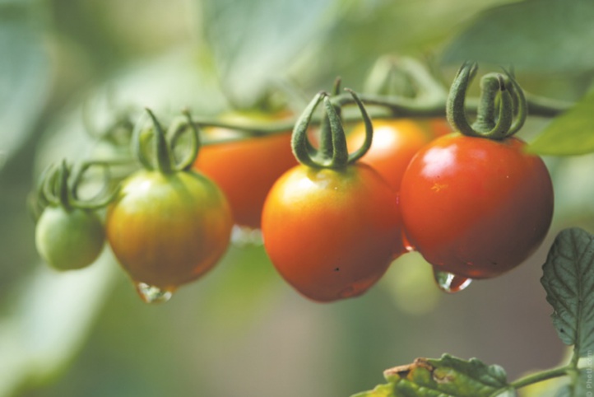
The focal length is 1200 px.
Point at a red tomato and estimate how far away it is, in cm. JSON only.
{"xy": [475, 205], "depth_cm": 21.4}
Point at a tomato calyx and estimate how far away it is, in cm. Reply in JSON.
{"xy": [68, 189], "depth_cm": 24.4}
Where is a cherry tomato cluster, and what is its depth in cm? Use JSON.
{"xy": [312, 197], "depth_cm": 22.3}
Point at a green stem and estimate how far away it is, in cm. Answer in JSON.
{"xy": [381, 113], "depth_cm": 25.7}
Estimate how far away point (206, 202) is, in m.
0.241
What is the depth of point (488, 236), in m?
0.215
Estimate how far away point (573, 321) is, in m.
0.214
